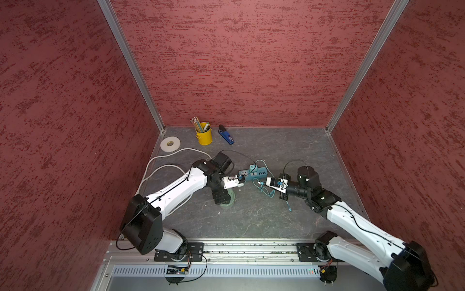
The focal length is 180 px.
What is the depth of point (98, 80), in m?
0.70
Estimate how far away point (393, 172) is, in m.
0.77
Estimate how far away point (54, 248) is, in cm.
53.8
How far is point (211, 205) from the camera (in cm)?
89.1
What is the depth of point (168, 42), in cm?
83.2
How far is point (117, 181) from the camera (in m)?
0.82
